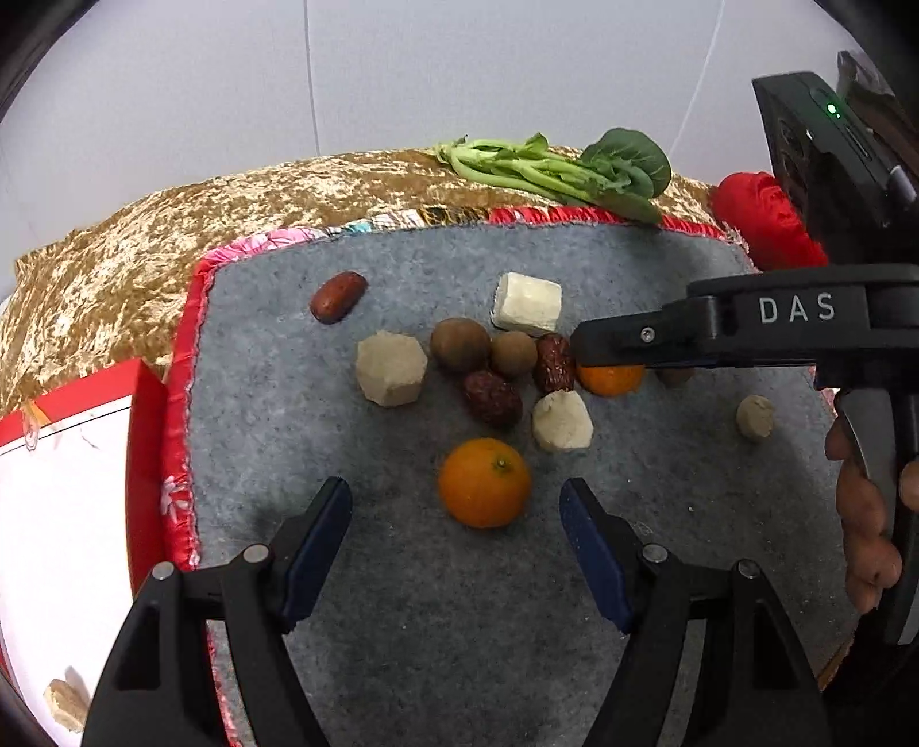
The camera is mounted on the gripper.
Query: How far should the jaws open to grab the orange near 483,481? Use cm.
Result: 2.8 centimeters.
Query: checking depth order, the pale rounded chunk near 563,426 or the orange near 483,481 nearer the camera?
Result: The orange.
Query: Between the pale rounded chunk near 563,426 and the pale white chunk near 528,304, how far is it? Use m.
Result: 0.048 meters.
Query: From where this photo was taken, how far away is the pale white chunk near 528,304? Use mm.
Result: 133 millimeters.
